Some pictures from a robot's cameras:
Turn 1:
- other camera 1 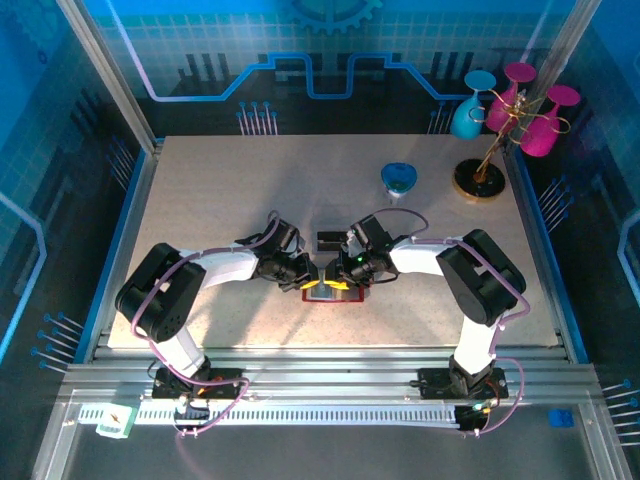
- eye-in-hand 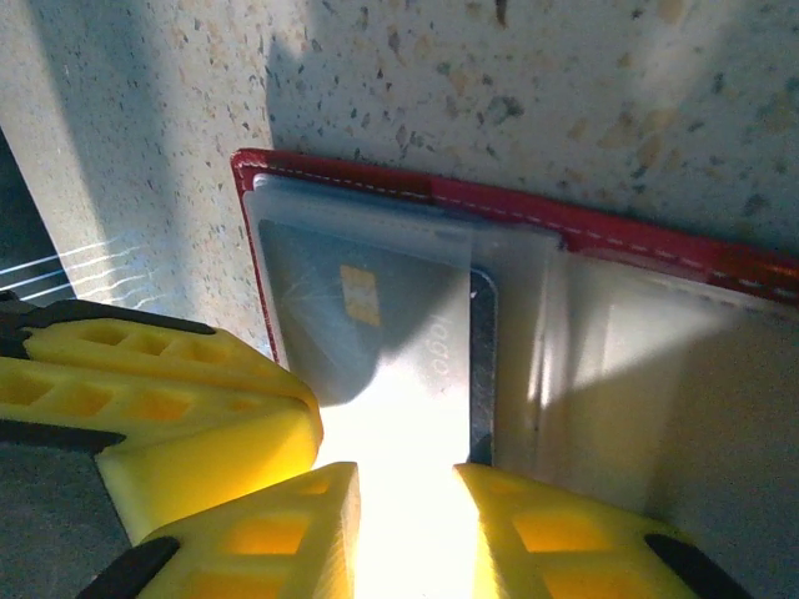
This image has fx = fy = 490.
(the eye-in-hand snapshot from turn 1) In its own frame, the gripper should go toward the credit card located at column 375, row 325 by 0 inches to the left and 1 inch up.
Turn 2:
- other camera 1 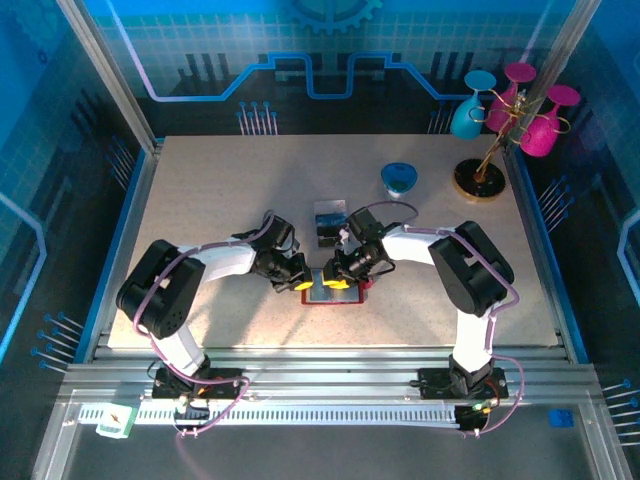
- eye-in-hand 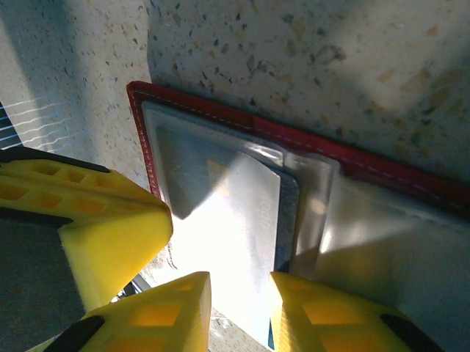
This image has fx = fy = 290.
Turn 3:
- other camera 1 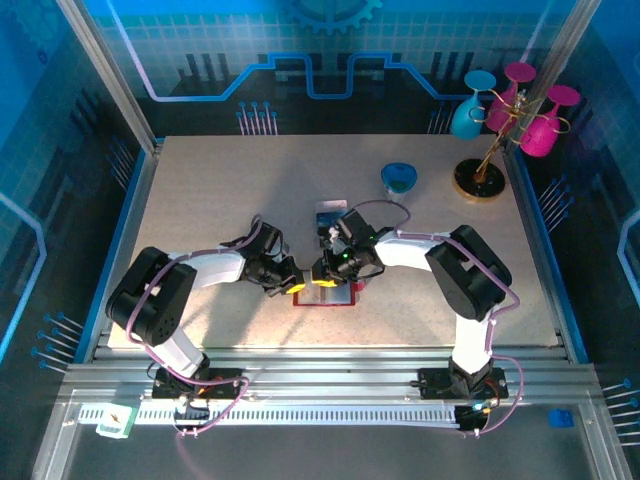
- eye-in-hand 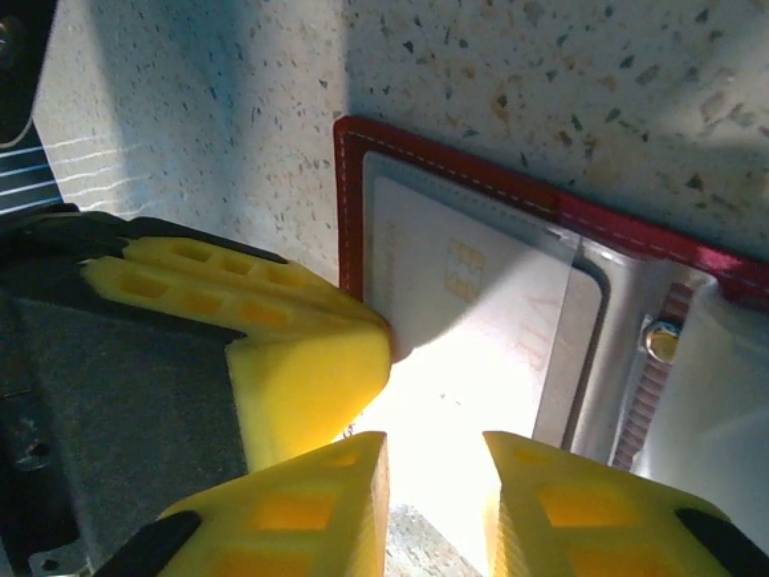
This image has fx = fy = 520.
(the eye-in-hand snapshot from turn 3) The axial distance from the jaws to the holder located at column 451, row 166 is 1 inch.
